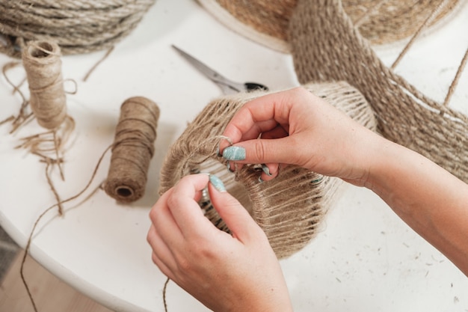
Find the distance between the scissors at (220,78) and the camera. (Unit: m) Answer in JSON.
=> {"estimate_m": 0.869}
